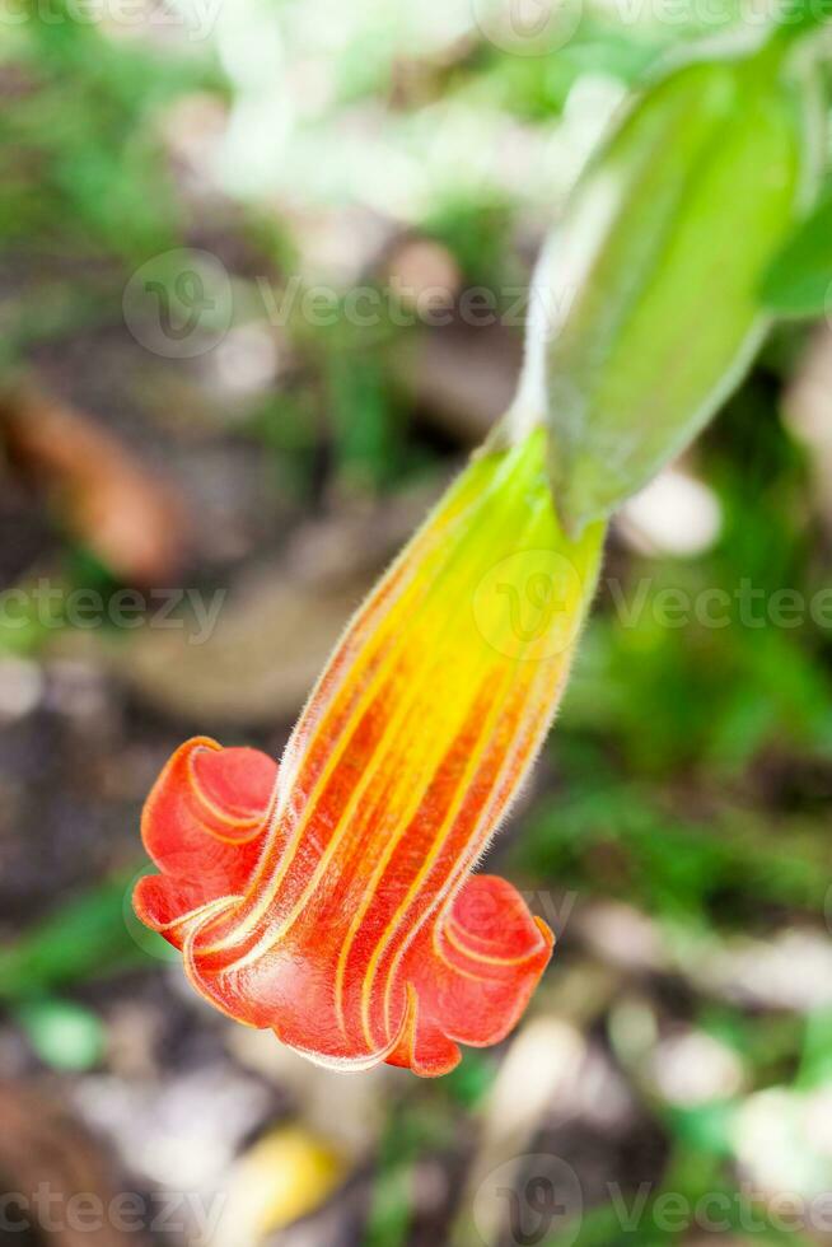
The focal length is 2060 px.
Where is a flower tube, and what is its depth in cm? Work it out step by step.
Pixel: (388, 799)
Endpoints: (281, 1038), (541, 433)
Size in pixels = sqrt((541 - 281)**2 + (1038 - 433)**2) = 659 px
Real size ~ 10.5 cm
Distance from the camera = focal length * real size / size in pixels = 2060 * 10.5 / 659 = 32.8 cm
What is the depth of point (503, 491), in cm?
33.5
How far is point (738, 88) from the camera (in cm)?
32.6
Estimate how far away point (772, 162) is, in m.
0.324
